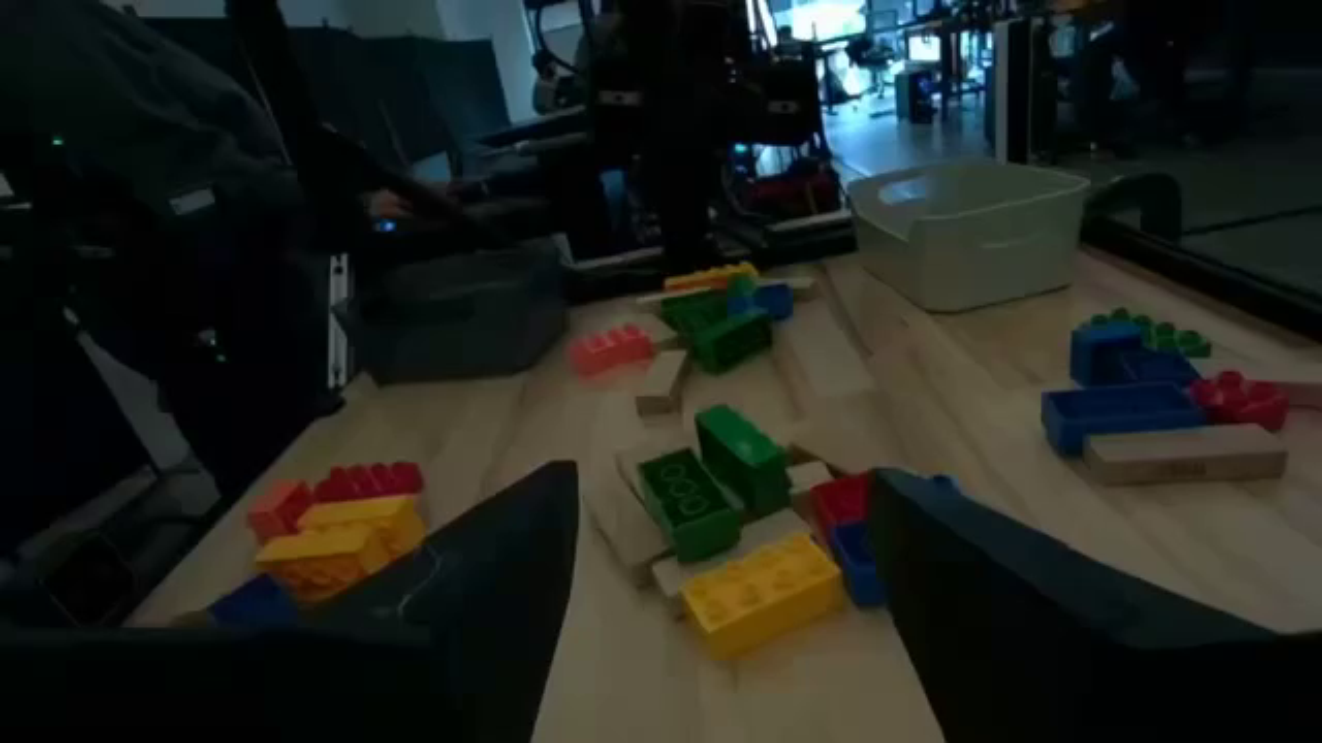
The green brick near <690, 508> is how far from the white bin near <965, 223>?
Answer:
33.3 centimetres
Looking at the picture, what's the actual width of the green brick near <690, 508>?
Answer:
3.4 centimetres
